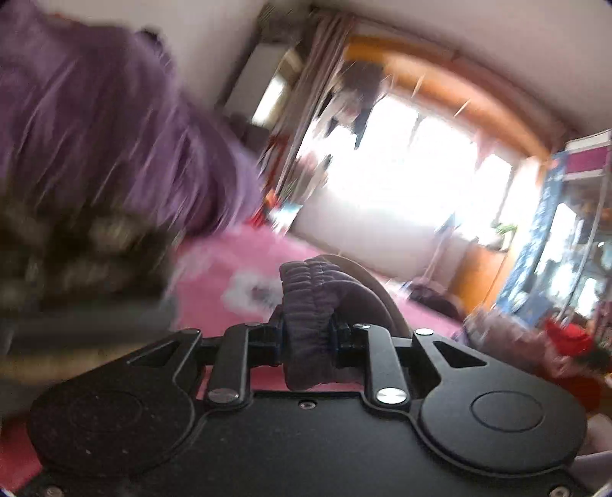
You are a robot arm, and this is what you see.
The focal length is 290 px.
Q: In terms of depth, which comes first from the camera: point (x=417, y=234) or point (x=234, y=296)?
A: Point (x=234, y=296)
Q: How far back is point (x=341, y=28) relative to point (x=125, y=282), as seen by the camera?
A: 1.73m
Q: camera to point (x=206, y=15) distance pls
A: 1.22m
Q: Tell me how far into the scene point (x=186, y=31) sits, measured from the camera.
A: 1.18m
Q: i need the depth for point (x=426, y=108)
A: 3.03m
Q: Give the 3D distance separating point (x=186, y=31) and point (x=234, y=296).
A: 1.60m
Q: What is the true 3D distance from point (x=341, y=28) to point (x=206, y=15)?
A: 1.26m
